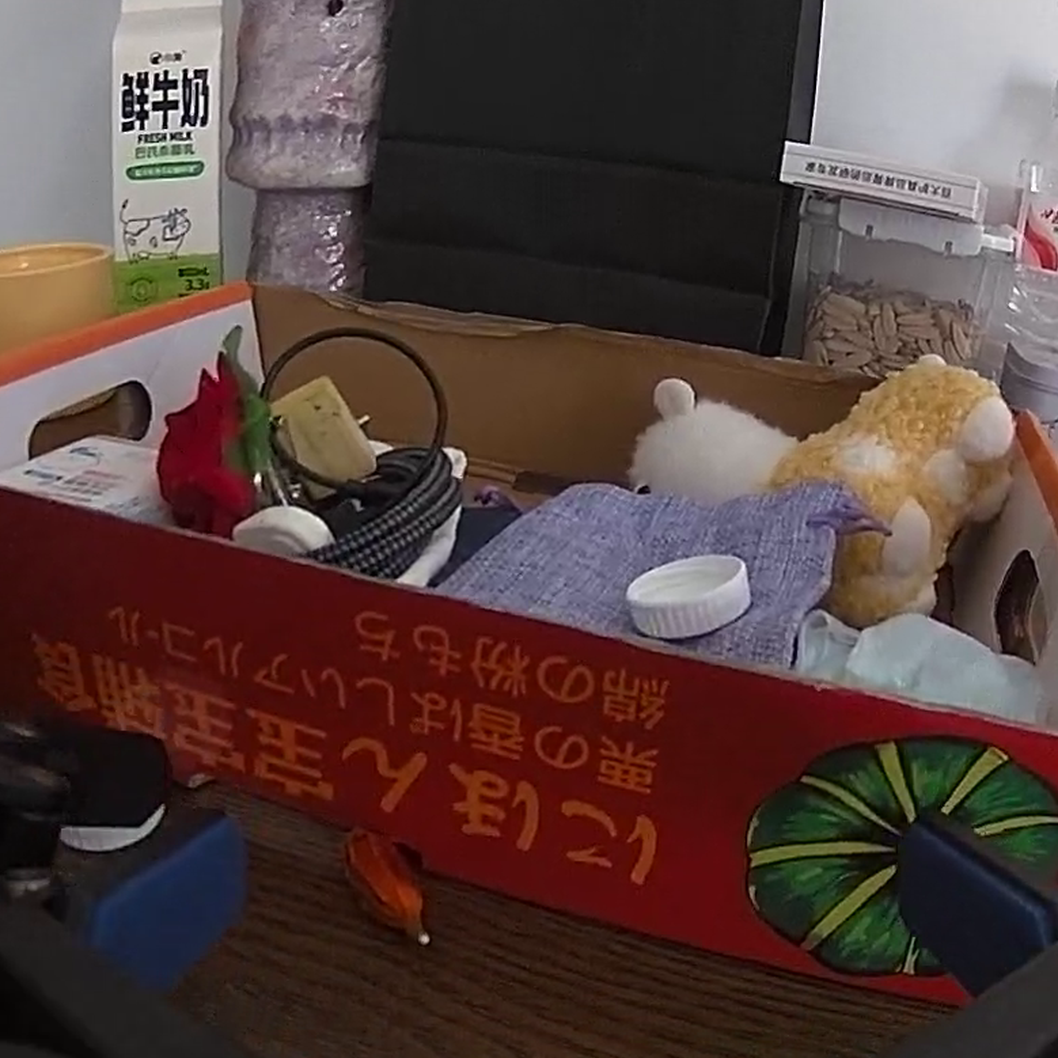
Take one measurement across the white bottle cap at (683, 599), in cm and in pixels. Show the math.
Real span: about 2.9 cm
Endpoints: (631, 617), (747, 578)
Span in pixels = sqrt((747 - 631)^2 + (617 - 578)^2) = 122 px
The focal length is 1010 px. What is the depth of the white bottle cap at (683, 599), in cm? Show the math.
Distance from the camera = focal length * real span / span in pixels = 1010 * 2.9 / 122 = 24.0 cm
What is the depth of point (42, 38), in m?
0.735
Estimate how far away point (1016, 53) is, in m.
0.528
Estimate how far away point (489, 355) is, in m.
0.393
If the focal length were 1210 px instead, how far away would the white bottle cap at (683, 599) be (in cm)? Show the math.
Distance from the camera = focal length * real span / span in pixels = 1210 * 2.9 / 122 = 28.8 cm
